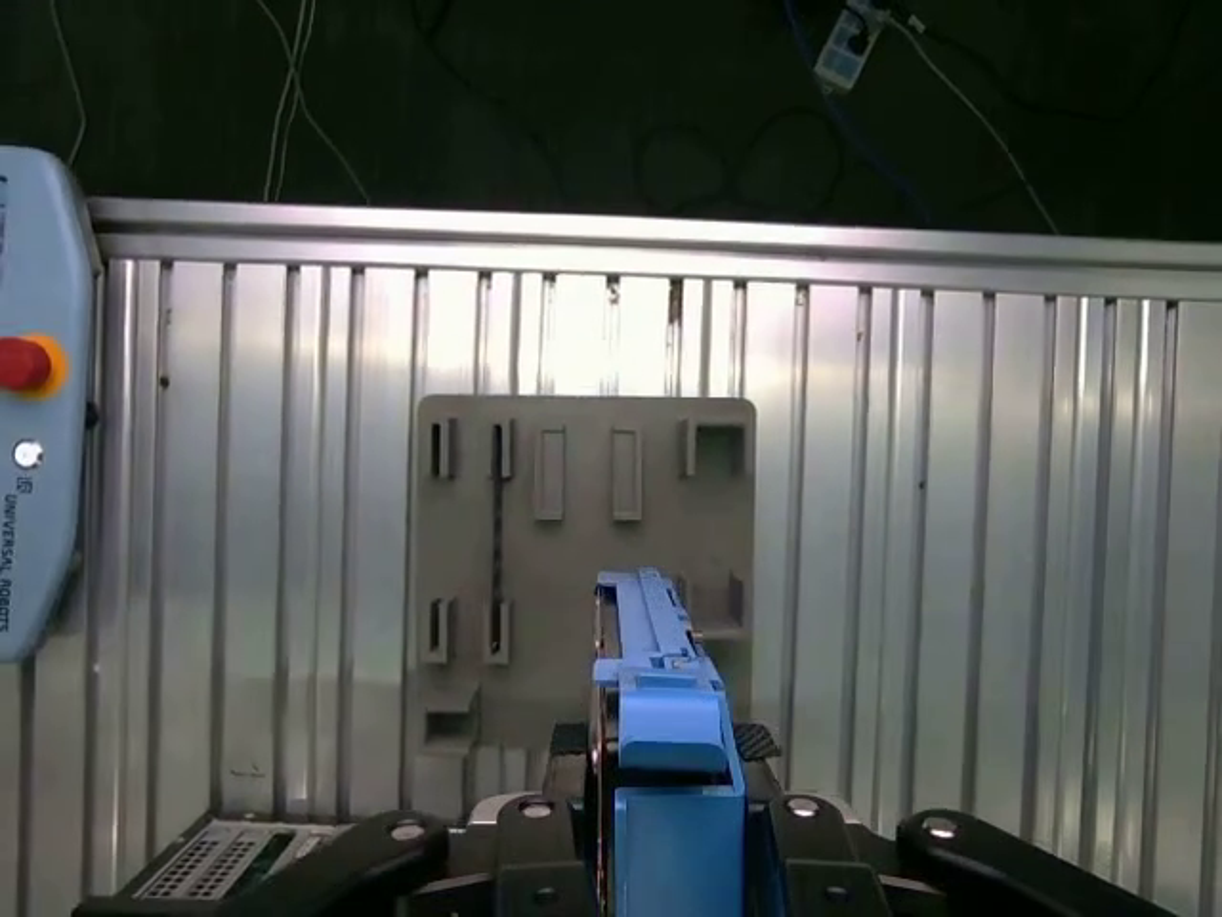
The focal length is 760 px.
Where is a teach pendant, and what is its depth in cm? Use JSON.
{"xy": [31, 402], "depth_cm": 43.0}
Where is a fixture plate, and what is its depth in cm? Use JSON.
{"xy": [583, 554], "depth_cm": 46.7}
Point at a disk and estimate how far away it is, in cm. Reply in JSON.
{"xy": [650, 642], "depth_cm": 17.7}
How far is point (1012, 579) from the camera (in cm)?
48.3
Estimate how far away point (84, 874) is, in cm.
47.5
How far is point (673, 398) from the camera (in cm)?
46.8
